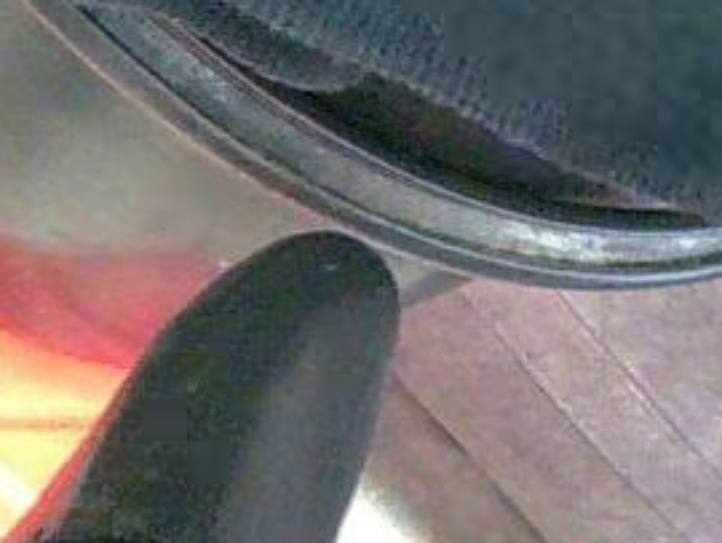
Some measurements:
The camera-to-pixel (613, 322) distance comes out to fifty-five centimetres.
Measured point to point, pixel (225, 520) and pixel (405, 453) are sixty-eight centimetres apart.
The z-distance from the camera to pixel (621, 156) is eleven centimetres.
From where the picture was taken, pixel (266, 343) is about eight centimetres away.
